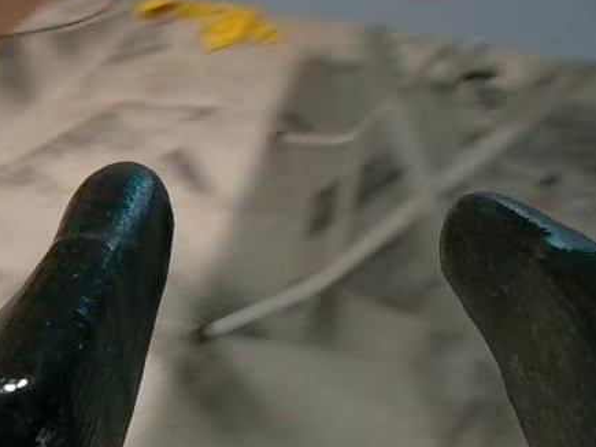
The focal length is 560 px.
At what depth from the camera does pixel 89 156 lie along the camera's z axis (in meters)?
1.141

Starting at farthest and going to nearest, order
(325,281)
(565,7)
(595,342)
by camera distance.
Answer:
(325,281), (565,7), (595,342)

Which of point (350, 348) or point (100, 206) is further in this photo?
point (350, 348)

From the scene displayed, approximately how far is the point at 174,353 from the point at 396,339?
355 mm

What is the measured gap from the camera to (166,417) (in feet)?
2.781

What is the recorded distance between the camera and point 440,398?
0.872 m

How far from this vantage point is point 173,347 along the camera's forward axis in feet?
2.942

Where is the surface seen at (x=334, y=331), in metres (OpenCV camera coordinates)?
(0.059, 0.173, 0.917)

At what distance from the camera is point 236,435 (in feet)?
2.756

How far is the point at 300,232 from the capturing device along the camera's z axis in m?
1.026

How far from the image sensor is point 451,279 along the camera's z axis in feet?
0.353

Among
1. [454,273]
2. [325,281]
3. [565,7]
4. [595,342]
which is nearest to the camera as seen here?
[595,342]

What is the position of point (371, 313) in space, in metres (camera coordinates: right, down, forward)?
(0.121, 0.147, 0.937)

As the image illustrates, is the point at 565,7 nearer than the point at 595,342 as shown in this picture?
No

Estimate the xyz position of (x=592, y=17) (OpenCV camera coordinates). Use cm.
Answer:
(12.6, -8.8, 23.5)

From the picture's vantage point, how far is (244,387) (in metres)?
0.870

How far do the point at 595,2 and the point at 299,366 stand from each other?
738 mm

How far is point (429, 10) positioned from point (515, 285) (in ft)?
0.651

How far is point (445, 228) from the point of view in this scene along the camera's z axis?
11.1cm

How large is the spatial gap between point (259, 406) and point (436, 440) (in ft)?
0.872

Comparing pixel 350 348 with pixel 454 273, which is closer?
pixel 454 273

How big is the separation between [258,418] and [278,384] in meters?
0.058

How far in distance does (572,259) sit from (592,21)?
8.10 inches
